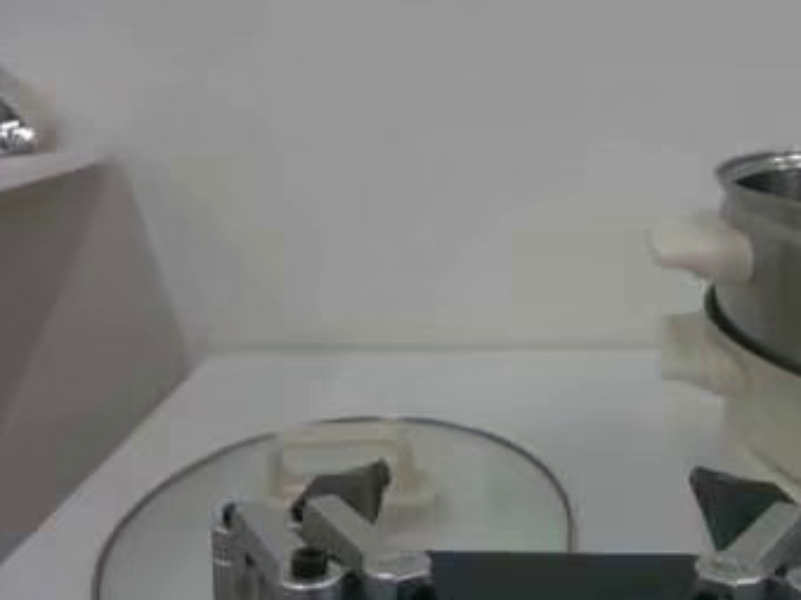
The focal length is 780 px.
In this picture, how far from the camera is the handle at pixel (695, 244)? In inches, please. 14 inches
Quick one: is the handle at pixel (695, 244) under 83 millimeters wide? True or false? true
